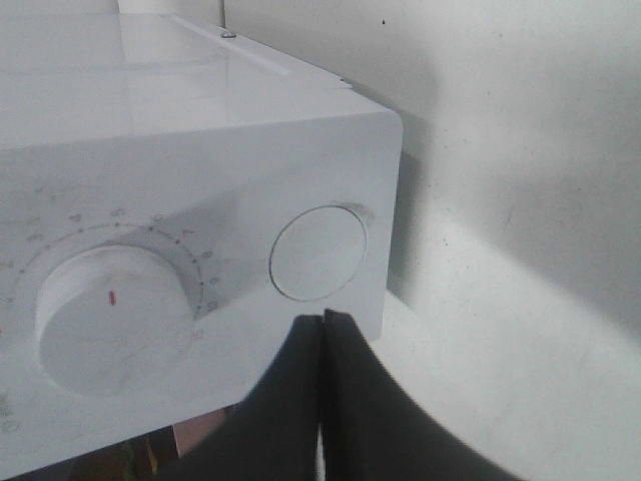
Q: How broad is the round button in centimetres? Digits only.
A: 3.7
